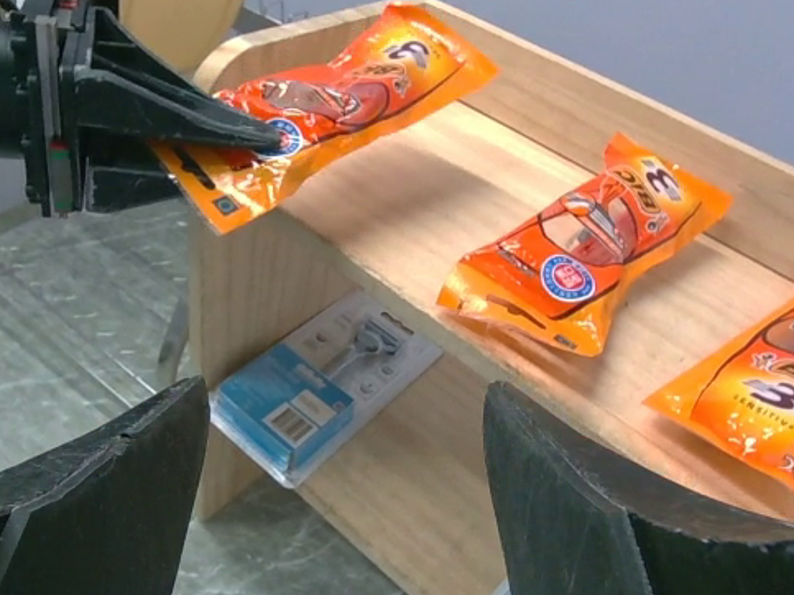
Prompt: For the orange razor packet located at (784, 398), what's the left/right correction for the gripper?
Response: 17.2 centimeters right

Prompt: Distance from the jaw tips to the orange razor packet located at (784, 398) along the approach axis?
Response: 5.7 centimeters

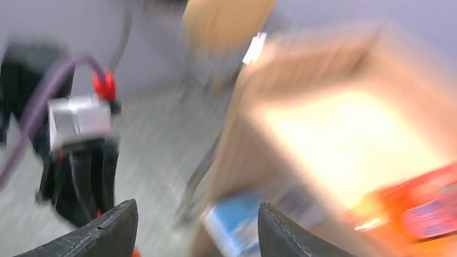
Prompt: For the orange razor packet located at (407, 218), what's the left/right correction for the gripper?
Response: 16.3 centimeters right

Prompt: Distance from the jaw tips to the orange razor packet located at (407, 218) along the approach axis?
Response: 4.8 centimeters

